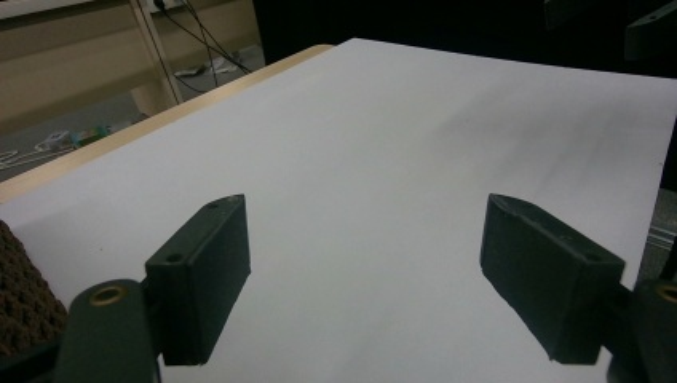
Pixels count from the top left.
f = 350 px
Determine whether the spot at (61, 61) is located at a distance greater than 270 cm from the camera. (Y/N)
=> N
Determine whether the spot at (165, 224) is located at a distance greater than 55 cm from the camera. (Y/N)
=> N
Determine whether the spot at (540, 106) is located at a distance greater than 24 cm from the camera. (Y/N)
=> Y
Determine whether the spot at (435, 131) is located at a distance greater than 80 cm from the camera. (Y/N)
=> N
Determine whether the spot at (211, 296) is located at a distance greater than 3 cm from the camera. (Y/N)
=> Y
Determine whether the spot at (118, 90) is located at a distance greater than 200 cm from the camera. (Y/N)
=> N
